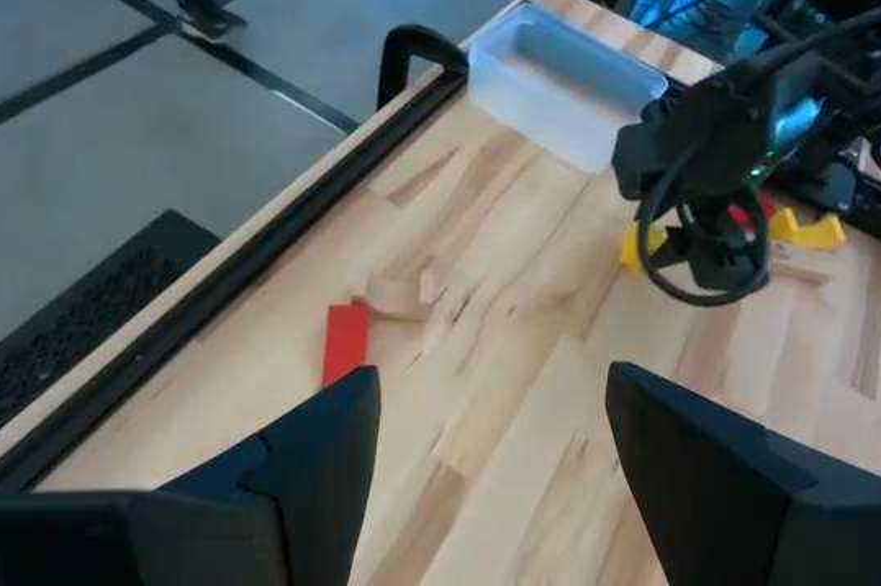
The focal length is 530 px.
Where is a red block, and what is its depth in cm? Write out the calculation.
Pixel: (346, 316)
Edge pixels: (324, 344), (365, 348)
Apparent size = sqrt((365 - 324)^2 + (348 - 344)^2) = 41 px
Actual size ≈ 3.0 cm
Depth = focal length * actual size / apparent size = 530 * 3.0 / 41 = 38.8 cm
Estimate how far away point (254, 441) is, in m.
0.072
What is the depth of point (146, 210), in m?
1.449
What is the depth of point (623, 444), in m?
0.098
